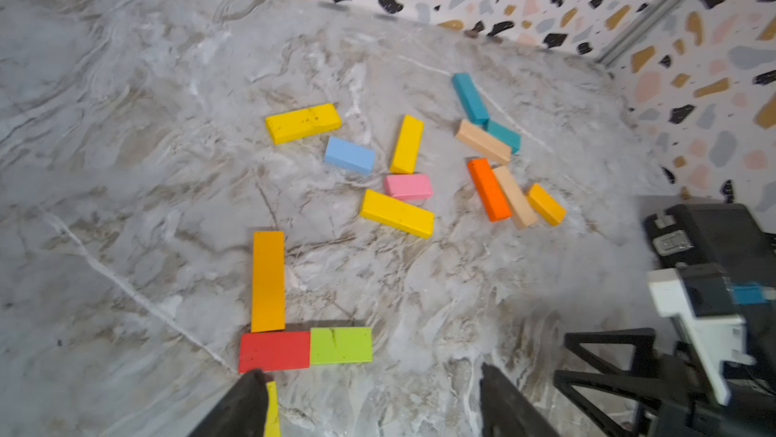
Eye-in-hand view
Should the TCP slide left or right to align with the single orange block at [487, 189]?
Looks like right.
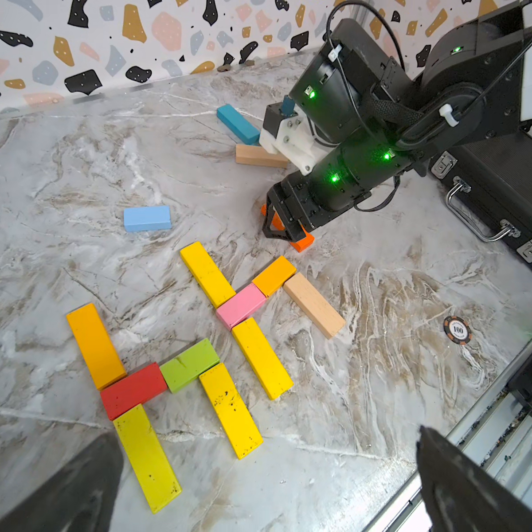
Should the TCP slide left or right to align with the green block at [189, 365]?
Looks like left.
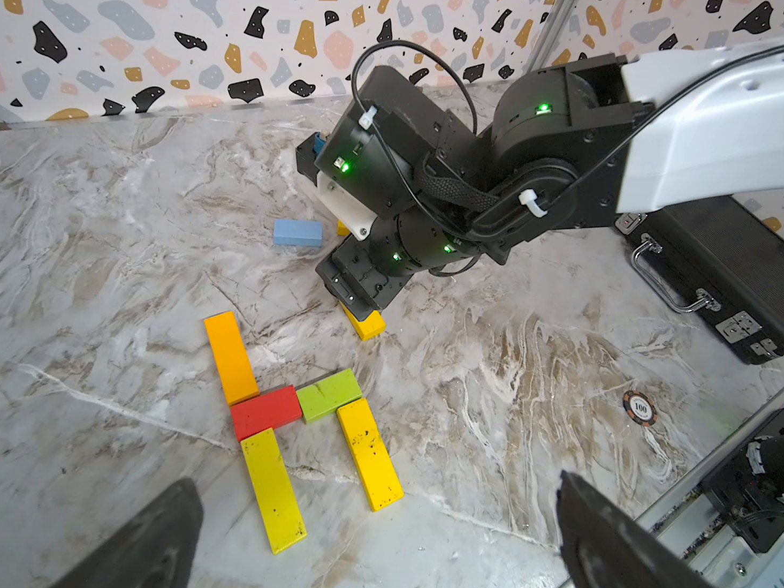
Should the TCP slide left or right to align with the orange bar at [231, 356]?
Looks like left.
